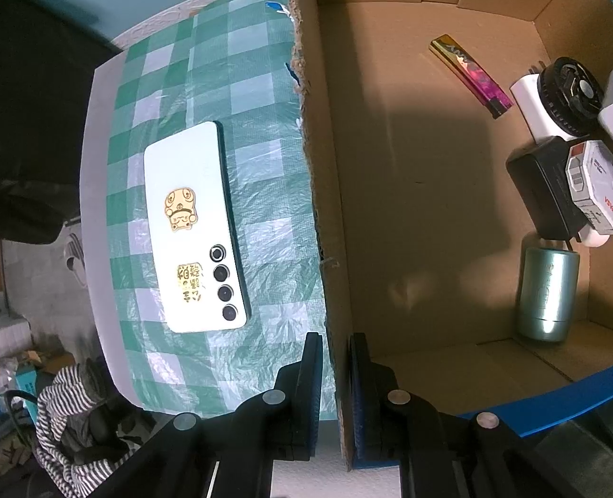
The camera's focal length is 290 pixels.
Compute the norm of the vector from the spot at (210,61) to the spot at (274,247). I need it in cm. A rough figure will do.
18 cm

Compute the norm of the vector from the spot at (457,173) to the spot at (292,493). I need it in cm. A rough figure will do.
70 cm

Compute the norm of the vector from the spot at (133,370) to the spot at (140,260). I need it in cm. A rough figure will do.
11 cm

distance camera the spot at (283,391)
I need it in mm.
84 mm

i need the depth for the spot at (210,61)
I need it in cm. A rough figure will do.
21 cm

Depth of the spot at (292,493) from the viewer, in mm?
488 mm

